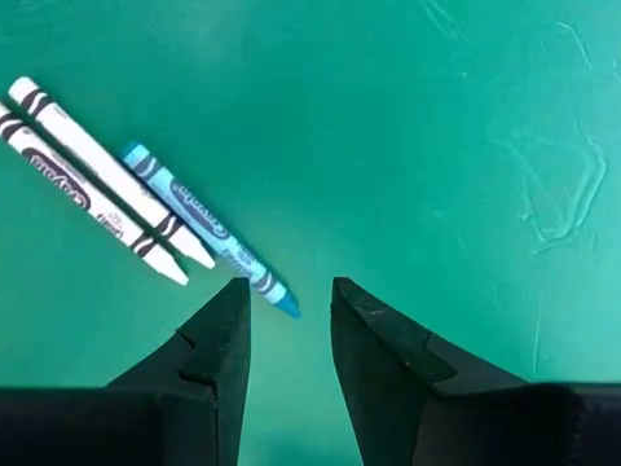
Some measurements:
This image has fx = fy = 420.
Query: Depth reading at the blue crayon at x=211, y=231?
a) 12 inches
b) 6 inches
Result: b
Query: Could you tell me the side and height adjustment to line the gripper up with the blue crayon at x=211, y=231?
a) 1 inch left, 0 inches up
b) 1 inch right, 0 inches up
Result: a
